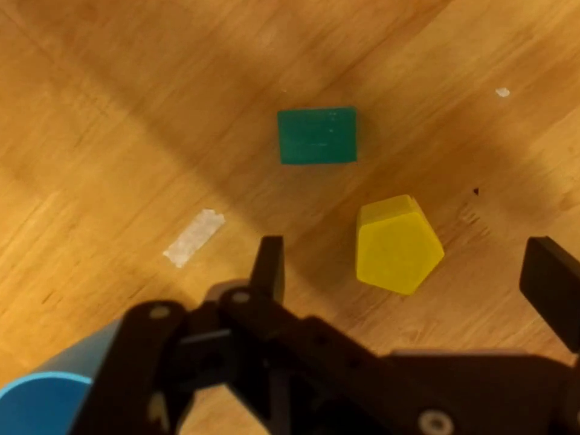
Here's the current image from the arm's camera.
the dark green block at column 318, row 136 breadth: 2.3 centimetres
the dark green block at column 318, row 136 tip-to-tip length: 3.3 centimetres
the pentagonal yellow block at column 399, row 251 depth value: 19.4 centimetres
